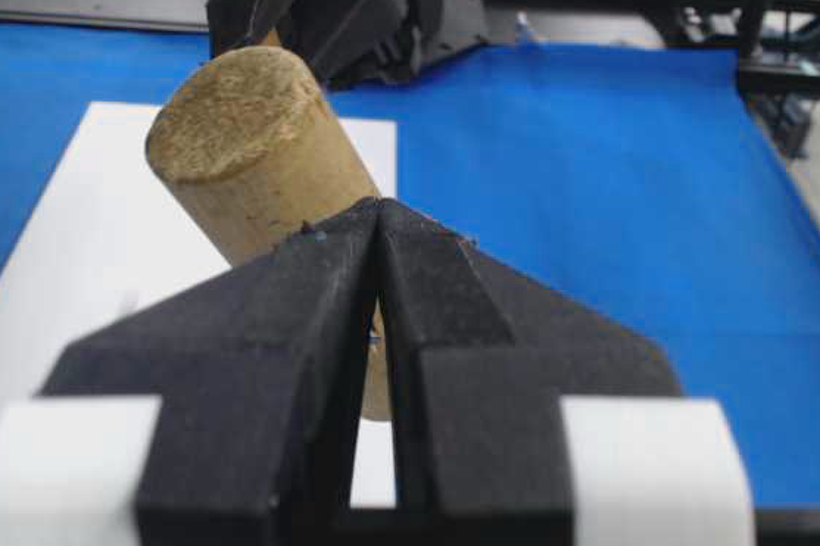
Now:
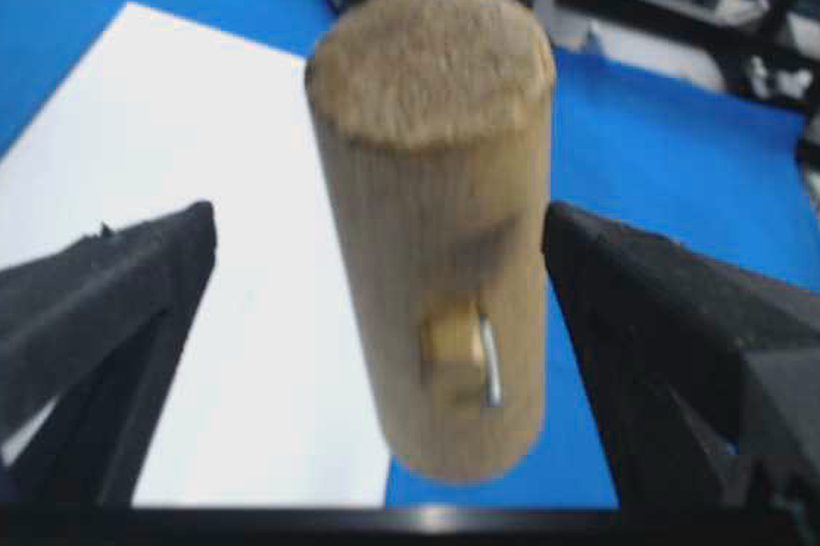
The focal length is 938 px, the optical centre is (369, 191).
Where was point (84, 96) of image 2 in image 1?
[69, 193]
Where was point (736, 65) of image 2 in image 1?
[669, 19]
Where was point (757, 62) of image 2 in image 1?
[690, 11]
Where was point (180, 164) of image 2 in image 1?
[164, 231]
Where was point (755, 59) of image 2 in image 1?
[688, 9]
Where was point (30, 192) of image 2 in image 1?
[36, 286]
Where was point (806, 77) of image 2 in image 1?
[737, 13]
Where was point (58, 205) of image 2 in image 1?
[63, 292]
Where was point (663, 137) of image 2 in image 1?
[606, 102]
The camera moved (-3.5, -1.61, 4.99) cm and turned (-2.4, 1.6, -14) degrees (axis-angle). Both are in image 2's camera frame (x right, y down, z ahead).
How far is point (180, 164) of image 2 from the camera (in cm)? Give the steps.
Same point in image 1: (164, 231)
Lens distortion: small
Without the rotation = (164, 231) rotated by (2.4, -1.6, 14) degrees = (138, 138)
Shift in x = 138 - 180 = -42 px
Pixels from centre = 138 - 369 = -231 px
Depth = (focal length * move right - pixels from centre * move ahead) / shift = (938 * (-3.5) - (-231) * 4.99) / (-42) = (-3283 - (-1152.69)) / (-42) = -2130.31 / (-42) = 50.7 cm
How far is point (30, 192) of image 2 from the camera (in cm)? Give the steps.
Same point in image 1: (36, 286)
Lens distortion: small
Without the rotation = (36, 286) rotated by (2.4, -1.6, 14) degrees = (-2, 160)
Shift in x = -2 - 30 = -32 px
Pixels from centre = -2 - 369 = -371 px
Depth = (focal length * move right - pixels from centre * move ahead) / shift = (938 * (-3.5) - (-371) * 4.99) / (-32) = (-3283 - (-1851.29)) / (-32) = -1431.71 / (-32) = 44.7 cm
